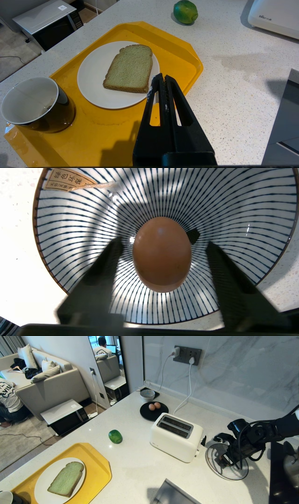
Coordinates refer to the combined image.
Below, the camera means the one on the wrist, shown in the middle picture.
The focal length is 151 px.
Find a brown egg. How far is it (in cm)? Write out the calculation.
Position in the image: (161, 256)
Opposite edges: (162, 216), (162, 292)
Size in the image = 292 − 216 = 76 px
Physical size ≈ 5.4 cm
Distance from the camera = focal length × physical size / size in the image = 151 × 5.4 / 76 = 10.7 cm
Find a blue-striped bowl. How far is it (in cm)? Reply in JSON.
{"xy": [77, 226], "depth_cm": 11.2}
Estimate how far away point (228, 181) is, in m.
0.107
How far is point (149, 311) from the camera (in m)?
0.170
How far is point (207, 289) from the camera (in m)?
0.163
